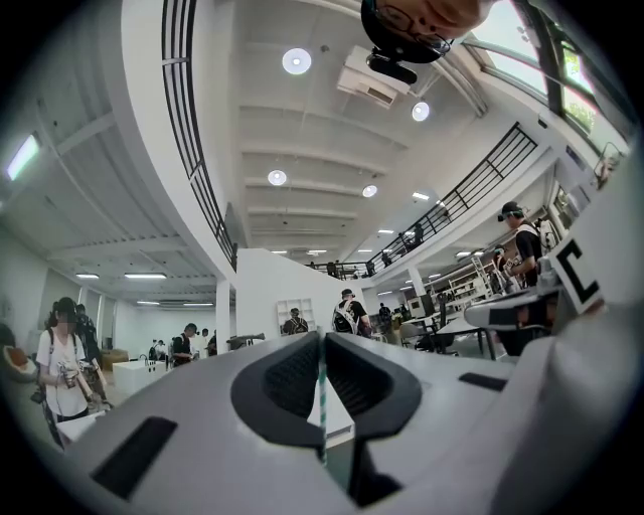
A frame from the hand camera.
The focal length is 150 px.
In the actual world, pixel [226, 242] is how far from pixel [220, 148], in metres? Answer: 2.619 m
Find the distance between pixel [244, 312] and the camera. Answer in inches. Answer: 153.5 in
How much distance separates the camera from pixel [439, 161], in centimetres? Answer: 417.6 cm
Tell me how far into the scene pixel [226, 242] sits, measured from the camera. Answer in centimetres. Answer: 415.3 cm
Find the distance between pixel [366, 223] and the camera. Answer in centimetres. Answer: 835.1 cm
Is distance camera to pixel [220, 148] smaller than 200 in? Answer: yes
